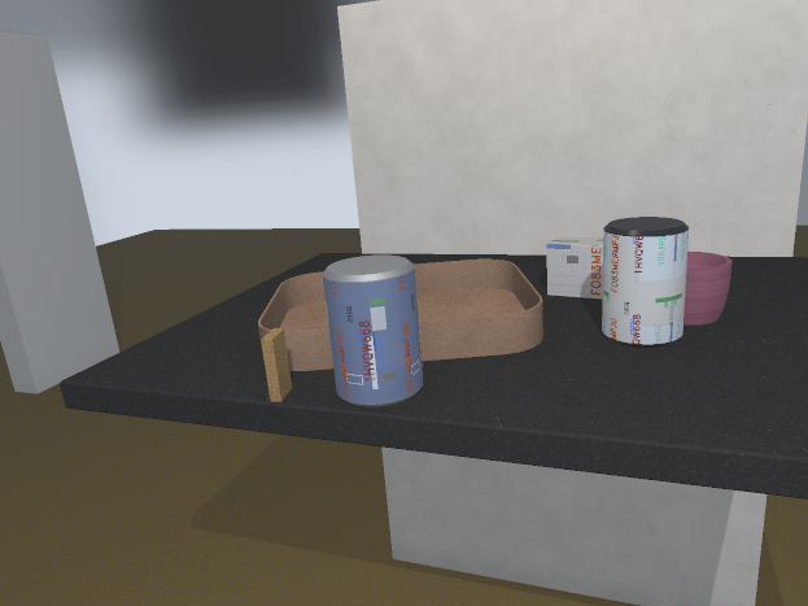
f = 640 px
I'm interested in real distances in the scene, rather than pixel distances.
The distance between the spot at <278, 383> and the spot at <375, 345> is 0.097 m.
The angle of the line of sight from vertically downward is 73°.
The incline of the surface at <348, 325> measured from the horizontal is 90°.
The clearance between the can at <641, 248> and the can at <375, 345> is 0.191 m.
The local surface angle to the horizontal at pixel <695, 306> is 80°.
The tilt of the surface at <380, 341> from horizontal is 90°.
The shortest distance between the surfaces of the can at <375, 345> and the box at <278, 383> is 0.042 m.
